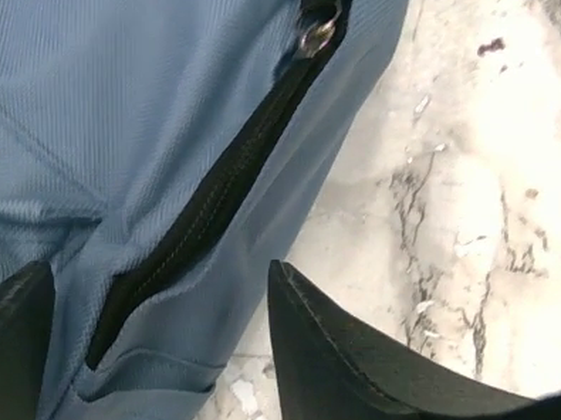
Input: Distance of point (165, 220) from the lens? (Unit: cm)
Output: 15.3 cm
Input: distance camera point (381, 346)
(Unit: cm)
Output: 9.7 cm
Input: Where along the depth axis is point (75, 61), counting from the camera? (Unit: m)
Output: 0.152 m
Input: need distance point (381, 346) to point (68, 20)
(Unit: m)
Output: 0.114 m
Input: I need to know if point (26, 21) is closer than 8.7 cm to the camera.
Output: no
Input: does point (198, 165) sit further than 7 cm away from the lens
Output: yes
